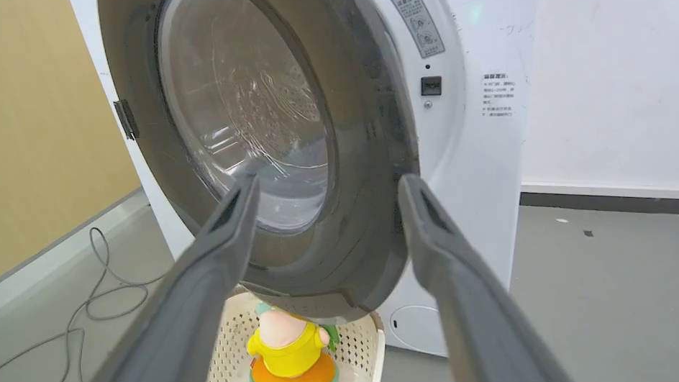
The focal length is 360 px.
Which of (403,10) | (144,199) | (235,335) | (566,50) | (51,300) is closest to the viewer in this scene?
(403,10)

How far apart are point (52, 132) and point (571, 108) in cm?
138.4

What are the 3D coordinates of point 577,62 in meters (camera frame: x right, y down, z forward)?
(0.525, -0.283, 0.765)

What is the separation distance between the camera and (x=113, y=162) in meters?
1.148

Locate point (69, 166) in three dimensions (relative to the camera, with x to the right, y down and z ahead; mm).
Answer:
(-823, -73, 1019)

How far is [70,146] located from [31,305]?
1.505 feet

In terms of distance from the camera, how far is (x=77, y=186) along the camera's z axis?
1.051 meters

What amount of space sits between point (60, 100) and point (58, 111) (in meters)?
0.033

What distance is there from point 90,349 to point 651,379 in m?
1.061

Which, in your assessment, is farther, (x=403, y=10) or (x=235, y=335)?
(x=235, y=335)

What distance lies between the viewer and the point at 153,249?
1061mm

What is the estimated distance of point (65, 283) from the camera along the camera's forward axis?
97.5 centimetres

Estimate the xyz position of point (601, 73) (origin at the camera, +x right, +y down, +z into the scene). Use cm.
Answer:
(57.5, -25.6, 76.2)

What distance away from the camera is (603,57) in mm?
744

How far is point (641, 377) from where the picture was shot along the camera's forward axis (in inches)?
22.56

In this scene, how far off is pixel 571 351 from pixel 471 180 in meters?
0.427

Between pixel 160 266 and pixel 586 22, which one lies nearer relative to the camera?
pixel 586 22

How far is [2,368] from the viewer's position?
0.737m

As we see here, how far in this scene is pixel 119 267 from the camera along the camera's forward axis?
1.003m

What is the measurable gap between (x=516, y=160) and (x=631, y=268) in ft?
1.913

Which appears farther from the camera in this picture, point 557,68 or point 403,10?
point 557,68

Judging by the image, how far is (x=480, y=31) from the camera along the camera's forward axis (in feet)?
1.124

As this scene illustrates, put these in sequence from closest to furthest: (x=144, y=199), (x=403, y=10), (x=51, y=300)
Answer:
1. (x=403, y=10)
2. (x=51, y=300)
3. (x=144, y=199)
